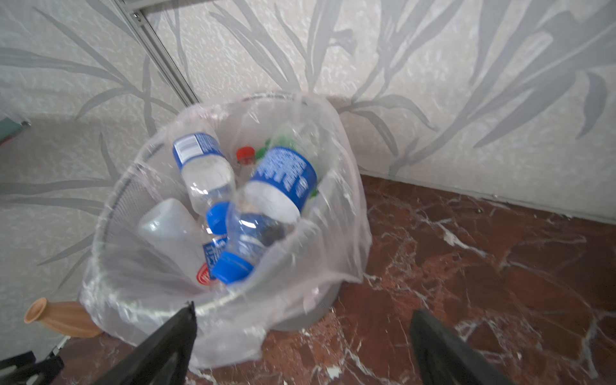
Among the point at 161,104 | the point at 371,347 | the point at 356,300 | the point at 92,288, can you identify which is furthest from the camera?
the point at 161,104

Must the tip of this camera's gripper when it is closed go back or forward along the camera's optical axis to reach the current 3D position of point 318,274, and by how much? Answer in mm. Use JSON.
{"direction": "forward", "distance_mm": 63}

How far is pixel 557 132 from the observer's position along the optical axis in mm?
316

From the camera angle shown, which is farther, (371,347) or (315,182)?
(371,347)

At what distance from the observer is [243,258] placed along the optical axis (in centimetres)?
16.1

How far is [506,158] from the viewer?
0.38 m

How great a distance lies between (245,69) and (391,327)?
560 millimetres

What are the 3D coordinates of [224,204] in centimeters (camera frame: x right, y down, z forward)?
(-7.4, 1.0, 21.2)

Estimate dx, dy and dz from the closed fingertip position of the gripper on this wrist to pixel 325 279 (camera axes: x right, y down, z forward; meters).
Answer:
(0.020, 0.008, 0.063)

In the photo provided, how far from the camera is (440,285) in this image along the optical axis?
35.8 centimetres

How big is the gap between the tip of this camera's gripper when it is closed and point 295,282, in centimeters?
5.5

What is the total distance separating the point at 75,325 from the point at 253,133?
49.2 centimetres

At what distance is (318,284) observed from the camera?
0.508 ft

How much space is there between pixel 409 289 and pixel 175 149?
399 millimetres

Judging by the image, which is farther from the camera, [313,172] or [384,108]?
[384,108]

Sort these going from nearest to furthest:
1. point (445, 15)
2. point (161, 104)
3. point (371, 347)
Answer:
point (445, 15)
point (371, 347)
point (161, 104)

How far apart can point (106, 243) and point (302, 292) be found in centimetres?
20.0

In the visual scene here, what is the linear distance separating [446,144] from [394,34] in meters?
0.21

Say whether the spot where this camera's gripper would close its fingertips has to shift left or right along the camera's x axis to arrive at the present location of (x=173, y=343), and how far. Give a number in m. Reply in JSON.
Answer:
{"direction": "left", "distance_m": 0.044}

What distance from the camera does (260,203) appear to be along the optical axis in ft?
0.59

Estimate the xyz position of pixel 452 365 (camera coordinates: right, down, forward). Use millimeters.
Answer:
(48, 50, 68)

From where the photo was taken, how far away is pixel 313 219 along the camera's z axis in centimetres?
16.1

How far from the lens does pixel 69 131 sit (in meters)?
0.47

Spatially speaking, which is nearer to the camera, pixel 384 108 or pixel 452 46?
pixel 452 46

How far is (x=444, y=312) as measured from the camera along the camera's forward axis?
0.34m

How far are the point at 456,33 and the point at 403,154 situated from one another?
21.7 cm

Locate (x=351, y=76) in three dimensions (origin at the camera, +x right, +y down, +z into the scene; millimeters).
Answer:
(95, -202, 399)
